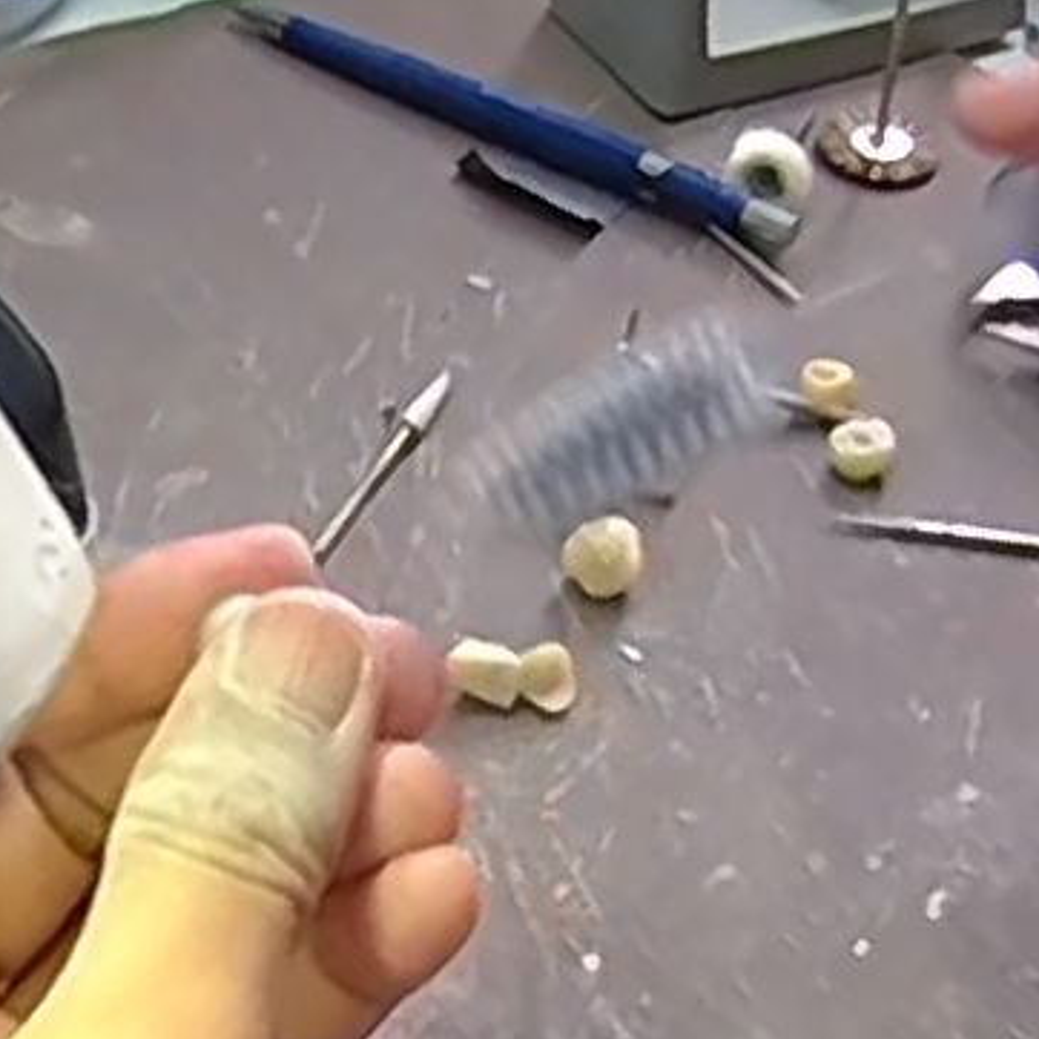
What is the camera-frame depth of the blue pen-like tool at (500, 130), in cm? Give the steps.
Edge pixels: (243, 11), (790, 236)
Physical size parallel to the image plane: about 11.8 cm
Size in pixels = sqrt((790 - 243)^2 + (236 - 11)^2) = 591 px
Focal length: about 1860 px
Distance from the camera = focal length * physical size / size in pixels = 1860 * 11.8 / 591 = 37.1 cm
